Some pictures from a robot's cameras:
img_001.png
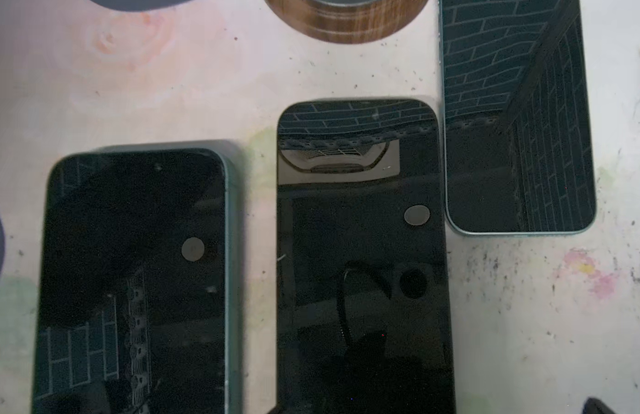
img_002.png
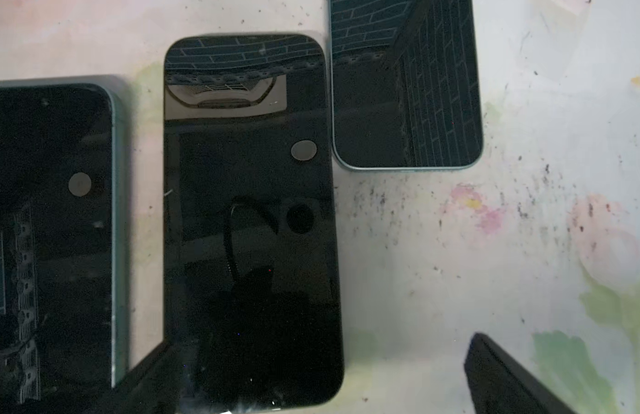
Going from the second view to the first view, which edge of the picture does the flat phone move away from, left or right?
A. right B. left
B
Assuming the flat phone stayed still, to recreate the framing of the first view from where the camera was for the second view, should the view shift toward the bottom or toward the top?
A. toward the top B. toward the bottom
A
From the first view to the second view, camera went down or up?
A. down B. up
A
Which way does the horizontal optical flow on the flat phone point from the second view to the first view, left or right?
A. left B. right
B
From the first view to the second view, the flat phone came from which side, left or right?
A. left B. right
B
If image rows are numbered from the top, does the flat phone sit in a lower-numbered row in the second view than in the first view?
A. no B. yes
B
